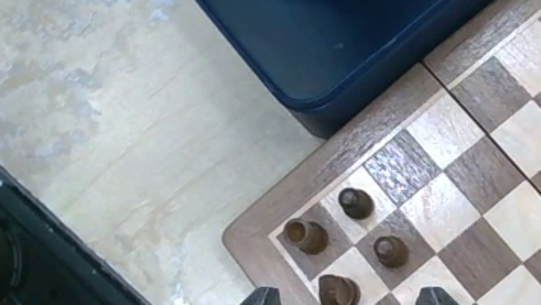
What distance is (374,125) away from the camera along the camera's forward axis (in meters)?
0.349

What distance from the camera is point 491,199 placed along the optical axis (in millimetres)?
319

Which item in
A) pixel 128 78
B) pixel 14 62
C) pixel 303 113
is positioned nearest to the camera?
pixel 303 113

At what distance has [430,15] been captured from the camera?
0.321 meters

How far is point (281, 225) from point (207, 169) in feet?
0.235

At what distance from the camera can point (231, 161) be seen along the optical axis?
398 mm

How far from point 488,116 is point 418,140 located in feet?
0.123

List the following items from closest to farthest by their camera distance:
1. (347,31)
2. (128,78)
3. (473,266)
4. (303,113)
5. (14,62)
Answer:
(473,266) < (303,113) < (347,31) < (128,78) < (14,62)

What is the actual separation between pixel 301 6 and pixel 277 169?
0.099 m

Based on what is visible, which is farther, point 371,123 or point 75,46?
point 75,46

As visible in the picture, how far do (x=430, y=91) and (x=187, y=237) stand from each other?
6.45 inches

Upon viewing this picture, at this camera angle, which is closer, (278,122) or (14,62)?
(278,122)

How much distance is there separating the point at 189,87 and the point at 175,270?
11.2cm

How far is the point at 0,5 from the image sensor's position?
1.580ft

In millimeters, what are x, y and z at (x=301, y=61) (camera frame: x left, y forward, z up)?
(-19, 396, 53)

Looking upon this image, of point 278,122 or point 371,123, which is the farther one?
point 278,122

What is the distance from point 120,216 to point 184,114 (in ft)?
0.239

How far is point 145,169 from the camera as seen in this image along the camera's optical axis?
0.416m

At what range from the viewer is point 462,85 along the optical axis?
13.31 inches

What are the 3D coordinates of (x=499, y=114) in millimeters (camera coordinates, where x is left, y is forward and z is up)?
(-116, 328, 20)

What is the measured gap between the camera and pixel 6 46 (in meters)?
0.471

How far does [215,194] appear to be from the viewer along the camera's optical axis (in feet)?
1.301

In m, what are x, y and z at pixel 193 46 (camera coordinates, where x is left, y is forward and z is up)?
(0.045, 0.426, 0.064)
